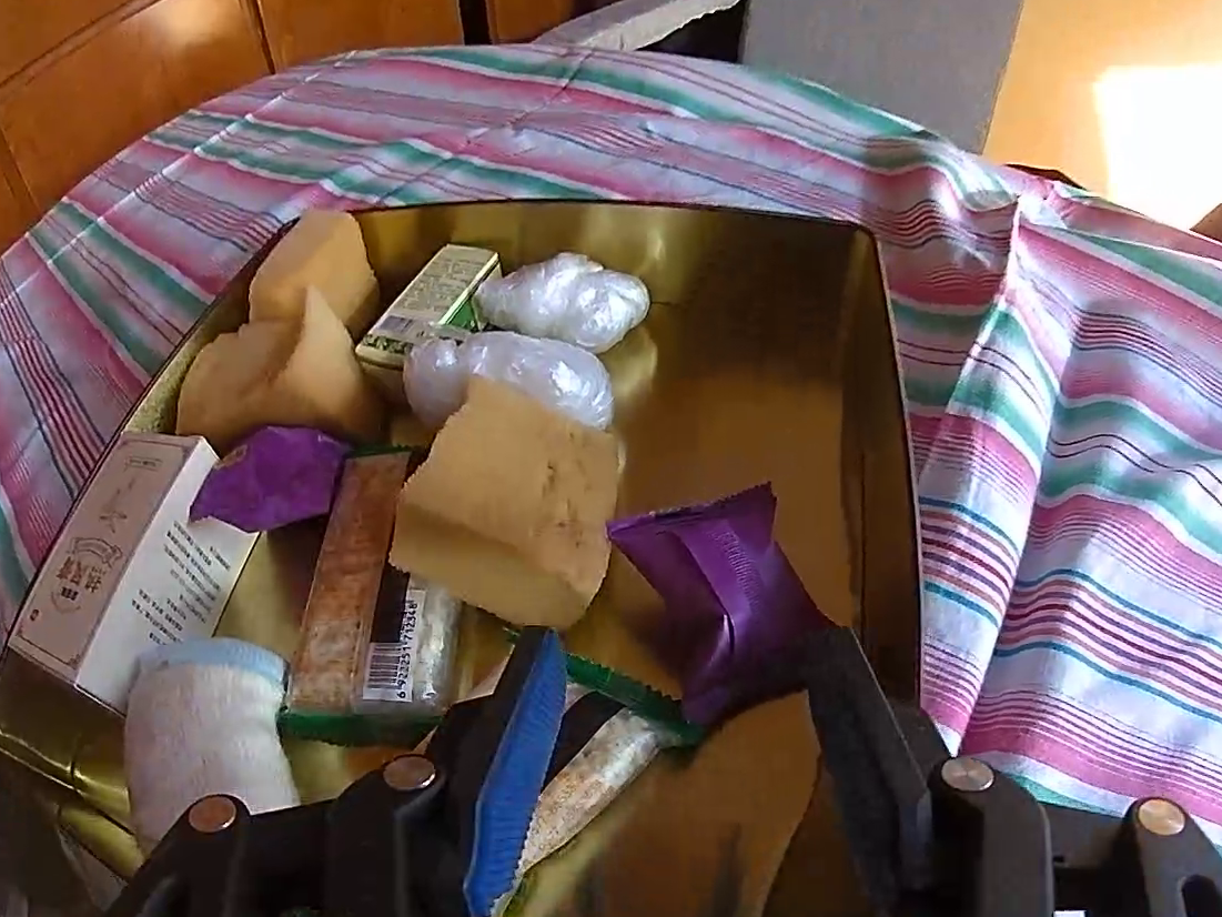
If this photo were rotated 90 degrees clockwise, would the purple packet located at (x=740, y=605) end up above or below the yellow sponge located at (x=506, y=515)? Answer: Below
Someone behind the camera has a finger on the yellow sponge. Should I tell them to slide it left or right to reach the purple packet located at (x=740, y=605)? Answer: Right
